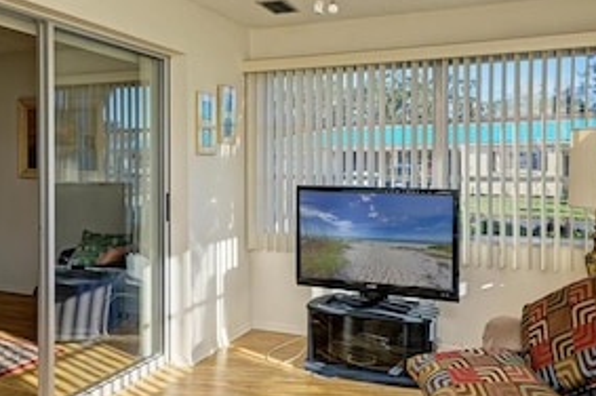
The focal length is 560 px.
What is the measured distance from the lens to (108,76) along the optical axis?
3357mm

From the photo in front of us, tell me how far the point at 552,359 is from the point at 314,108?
2.65 meters

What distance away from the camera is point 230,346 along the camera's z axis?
427 cm

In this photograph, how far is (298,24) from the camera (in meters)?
4.33

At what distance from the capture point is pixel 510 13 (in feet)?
12.2

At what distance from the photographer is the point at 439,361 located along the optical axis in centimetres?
221

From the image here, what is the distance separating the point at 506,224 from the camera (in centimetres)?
379

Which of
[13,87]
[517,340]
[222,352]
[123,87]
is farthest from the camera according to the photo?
[13,87]

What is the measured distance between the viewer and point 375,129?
4092mm

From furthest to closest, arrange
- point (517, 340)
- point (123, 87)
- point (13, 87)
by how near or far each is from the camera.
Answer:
point (13, 87)
point (123, 87)
point (517, 340)

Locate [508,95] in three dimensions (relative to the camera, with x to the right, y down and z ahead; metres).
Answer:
(1.44, -0.70, 3.72)

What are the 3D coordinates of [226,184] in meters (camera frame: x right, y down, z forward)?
(-0.53, -0.12, 4.29)

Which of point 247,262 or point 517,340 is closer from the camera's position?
point 517,340

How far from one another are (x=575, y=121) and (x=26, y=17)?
10.7 ft

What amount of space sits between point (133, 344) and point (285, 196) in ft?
5.02

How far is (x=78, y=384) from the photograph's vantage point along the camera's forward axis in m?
3.25

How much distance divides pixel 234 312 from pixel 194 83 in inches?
70.8

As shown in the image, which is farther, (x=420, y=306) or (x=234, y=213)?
(x=234, y=213)

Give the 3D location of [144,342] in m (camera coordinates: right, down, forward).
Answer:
(-0.99, 0.92, 3.75)

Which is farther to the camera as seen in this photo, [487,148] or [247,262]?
[247,262]

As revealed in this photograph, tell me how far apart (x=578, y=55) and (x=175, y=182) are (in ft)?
9.08

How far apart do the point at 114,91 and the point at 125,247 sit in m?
0.96

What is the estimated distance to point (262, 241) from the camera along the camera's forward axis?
14.9 feet
